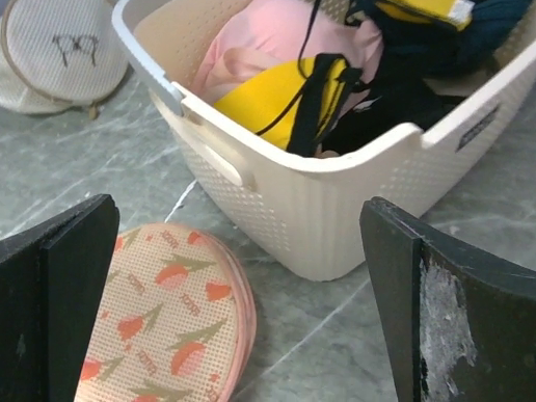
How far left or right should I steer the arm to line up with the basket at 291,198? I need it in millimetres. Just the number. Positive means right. 29
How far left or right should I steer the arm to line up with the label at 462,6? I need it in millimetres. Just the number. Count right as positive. 190
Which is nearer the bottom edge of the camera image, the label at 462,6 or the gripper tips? the gripper tips
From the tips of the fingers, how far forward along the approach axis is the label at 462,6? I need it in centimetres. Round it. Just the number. 28
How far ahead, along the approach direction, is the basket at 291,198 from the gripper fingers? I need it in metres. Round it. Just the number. 0.08
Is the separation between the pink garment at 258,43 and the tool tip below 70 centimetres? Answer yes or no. yes
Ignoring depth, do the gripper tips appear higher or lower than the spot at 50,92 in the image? lower
